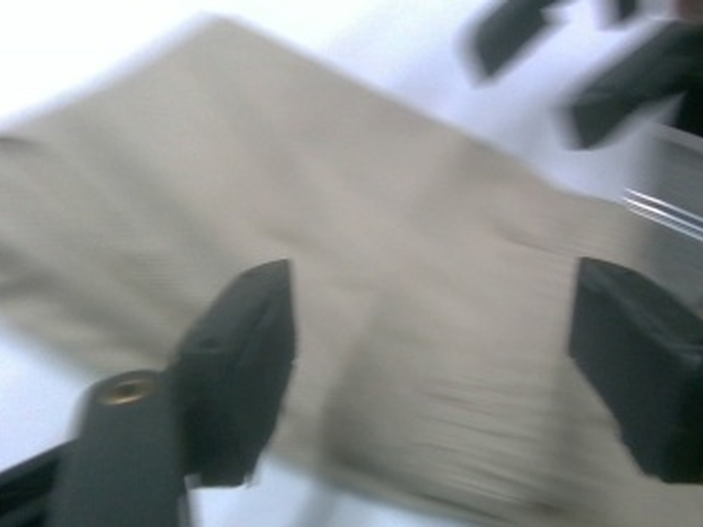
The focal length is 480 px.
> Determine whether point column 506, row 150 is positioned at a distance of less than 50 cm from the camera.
yes
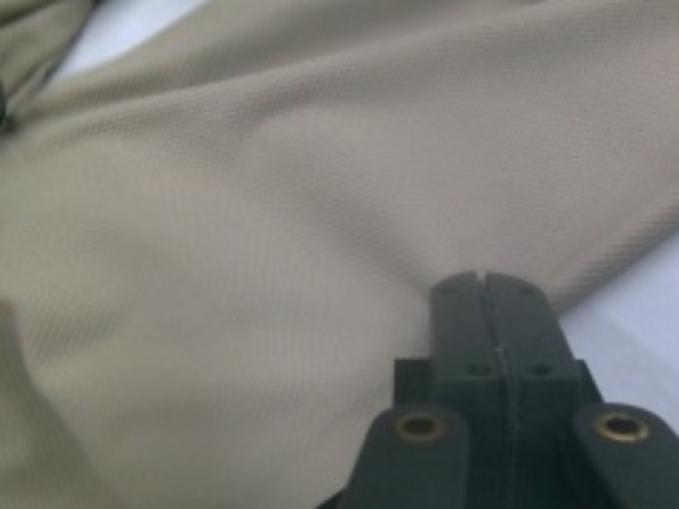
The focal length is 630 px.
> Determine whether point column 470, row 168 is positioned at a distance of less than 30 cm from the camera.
yes
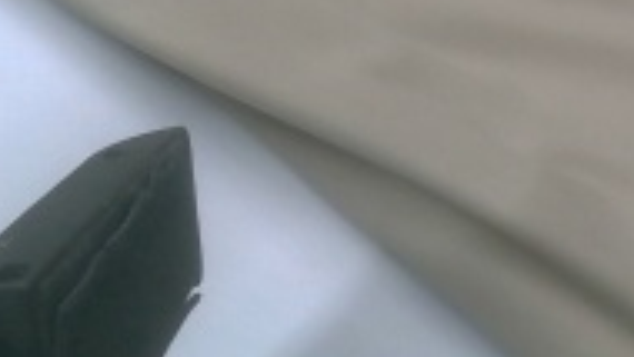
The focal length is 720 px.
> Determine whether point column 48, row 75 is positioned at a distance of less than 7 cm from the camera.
no
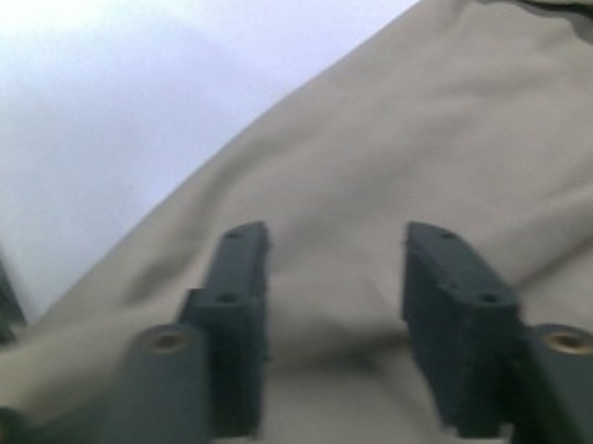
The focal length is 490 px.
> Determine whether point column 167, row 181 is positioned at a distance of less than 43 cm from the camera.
yes
